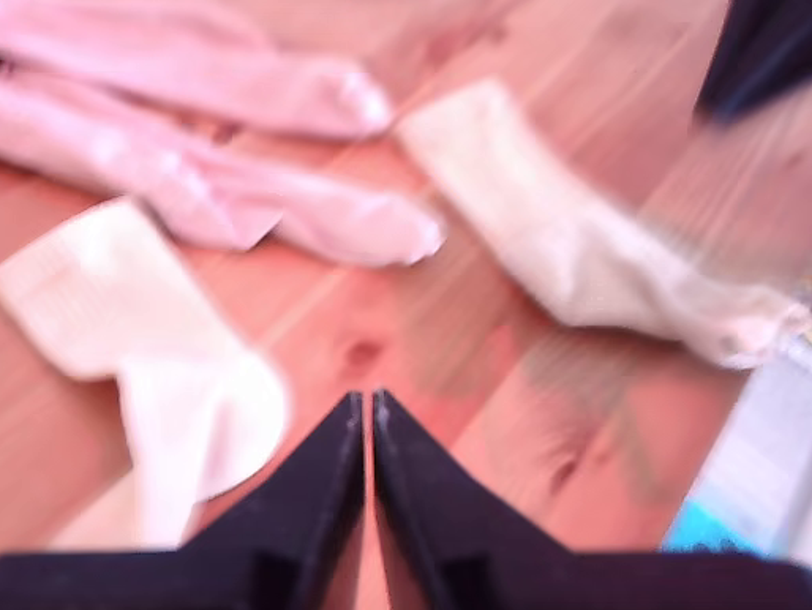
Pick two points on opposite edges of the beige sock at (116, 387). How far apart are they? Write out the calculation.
Real span ~ 13.1 cm
Edges: (10, 257), (206, 497)
Span in pixels = sqrt((206 - 10)**2 + (497 - 257)**2) = 310 px
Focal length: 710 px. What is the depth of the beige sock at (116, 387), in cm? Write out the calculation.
Distance = focal length * real span / span in pixels = 710 * 13.1 / 310 = 30.0 cm
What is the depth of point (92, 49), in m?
0.389
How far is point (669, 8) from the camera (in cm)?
49.6
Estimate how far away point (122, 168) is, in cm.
32.9
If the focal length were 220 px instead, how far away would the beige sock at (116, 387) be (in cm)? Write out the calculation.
Distance = focal length * real span / span in pixels = 220 * 13.1 / 310 = 9.3 cm
